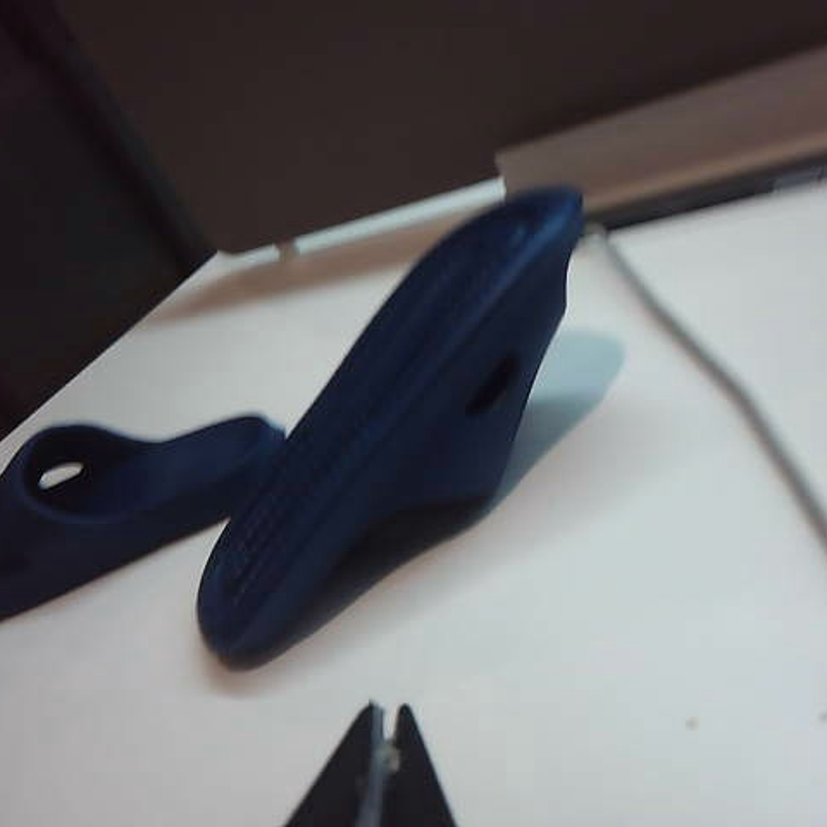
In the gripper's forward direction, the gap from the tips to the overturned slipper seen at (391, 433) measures 8.9 inches.
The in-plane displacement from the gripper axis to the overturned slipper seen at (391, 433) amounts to 1.0 inches to the left and 4.2 inches down.
